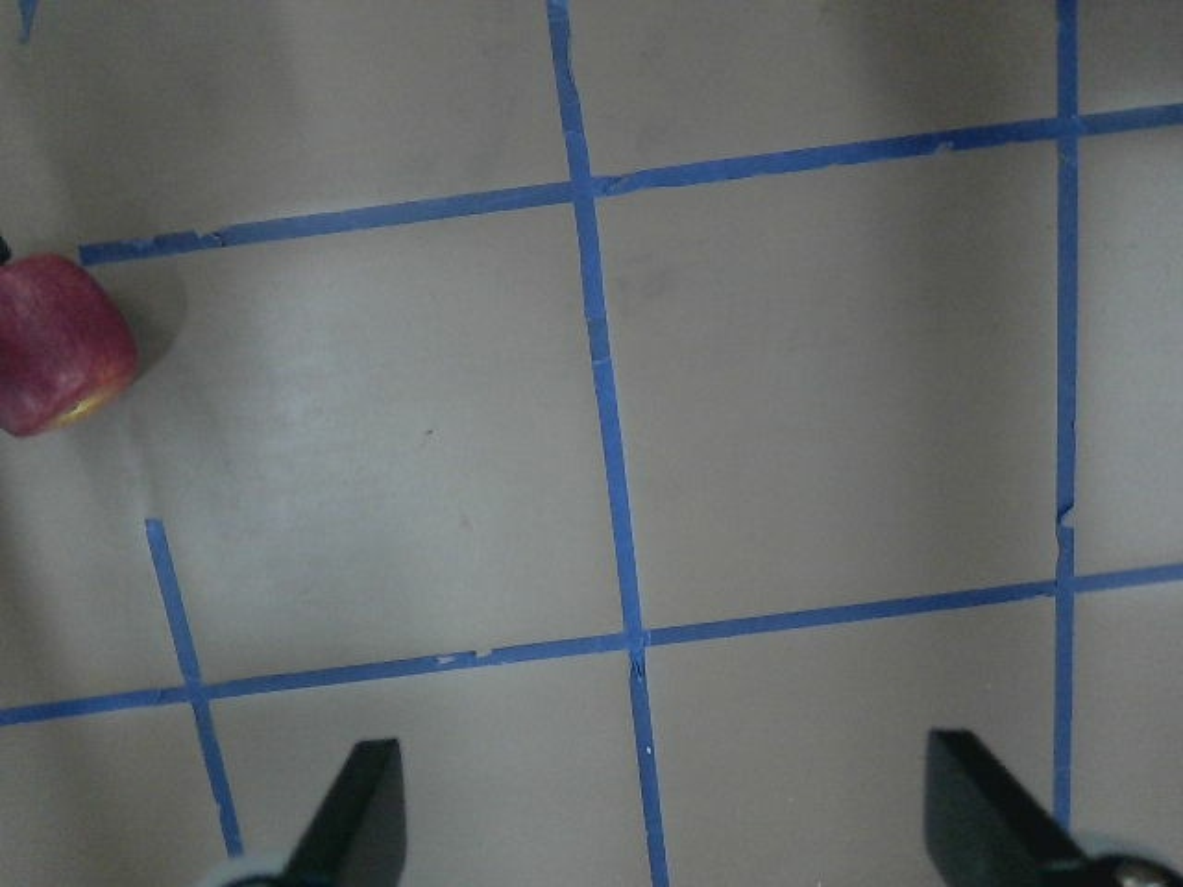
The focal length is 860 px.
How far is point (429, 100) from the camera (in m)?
0.407
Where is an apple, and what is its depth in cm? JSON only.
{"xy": [67, 346], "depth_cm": 37.3}
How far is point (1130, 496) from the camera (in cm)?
46.1
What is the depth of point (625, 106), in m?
0.409
